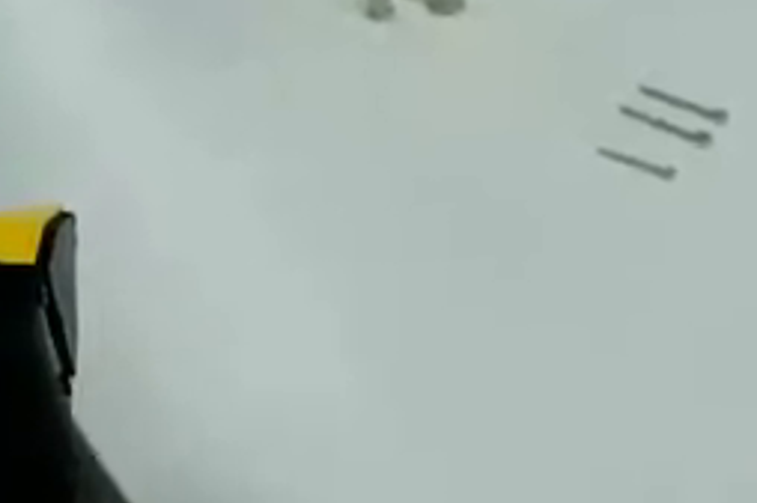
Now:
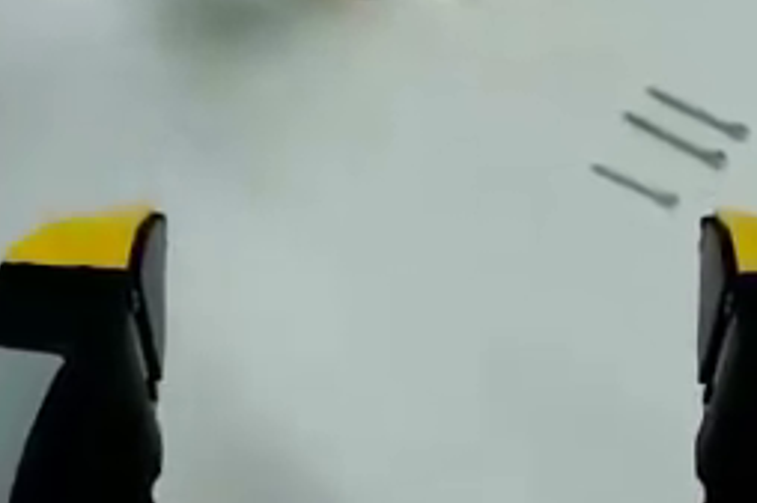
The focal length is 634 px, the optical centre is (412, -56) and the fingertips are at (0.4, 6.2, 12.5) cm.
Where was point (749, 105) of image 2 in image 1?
[728, 95]
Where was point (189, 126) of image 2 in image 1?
[206, 138]
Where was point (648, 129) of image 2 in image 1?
[640, 118]
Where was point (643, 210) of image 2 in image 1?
[644, 185]
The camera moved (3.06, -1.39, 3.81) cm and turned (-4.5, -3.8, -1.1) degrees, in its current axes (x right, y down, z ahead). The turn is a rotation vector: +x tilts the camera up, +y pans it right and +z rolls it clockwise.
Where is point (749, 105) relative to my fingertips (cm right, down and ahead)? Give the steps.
Same point in image 1: (728, 95)
Lens distortion: noticeable, but triangulation still works here
Corrected for the turn = (728, 95) rotated by (4.5, 3.8, 1.1) degrees = (774, 54)
Disparity in y = 54 - 105 = -51 px
Pixels from centre = 54 - (-56) = 110 px
Depth = (focal length × move down - pixels from centre × move ahead) / disparity = (634 × (-1.39) - 110 × 3.81) / (-51) = (-881.26 - 419.1) / (-51) = -1300.36 / (-51) = 25.5 cm
Right of the camera ≈ 15.5 cm
Down from the camera ≈ 7.4 cm
Offset = (right, down, depth) - fingertips = (15.5, 7.4, 25.5) - (0.4, 6.2, 12.5) = (15.1, 1.2, 13.0) cm
Would closing now pinch that exact spot? no
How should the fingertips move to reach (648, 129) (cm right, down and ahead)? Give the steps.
Same point in image 1: (640, 118)
Lens distortion: noticeable, but triangulation still works here
Corrected for the turn = (640, 118) rotated by (4.5, 3.8, 1.1) degrees = (681, 74)
Disparity in y = 74 - 129 = -55 px
Pixels from centre = 74 - (-56) = 130 px
Depth = (focal length × move down - pixels from centre × move ahead) / disparity = (634 × (-1.39) - 130 × 3.81) / (-55) = (-881.26 - 495.3) / (-55) = -1376.56 / (-55) = 25.0 cm
Right of the camera ≈ 10.1 cm
Down from the camera ≈ 8.0 cm
Offset = (right, down, depth) - fingertips = (10.1, 8.0, 25.0) - (0.4, 6.2, 12.5) = (9.7, 1.8, 12.5) cm
Would closing now pinch that exact spot? no
